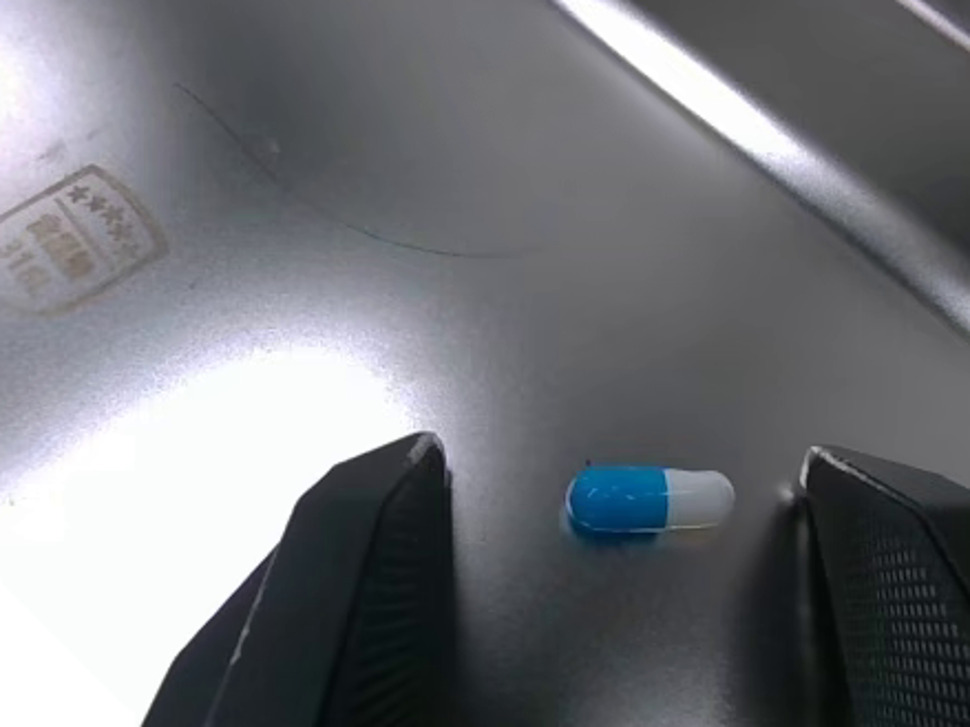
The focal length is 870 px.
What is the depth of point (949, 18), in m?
0.121
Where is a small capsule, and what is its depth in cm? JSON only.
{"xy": [615, 500], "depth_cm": 9.9}
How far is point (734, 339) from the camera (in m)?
0.115
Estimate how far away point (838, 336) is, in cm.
11.5
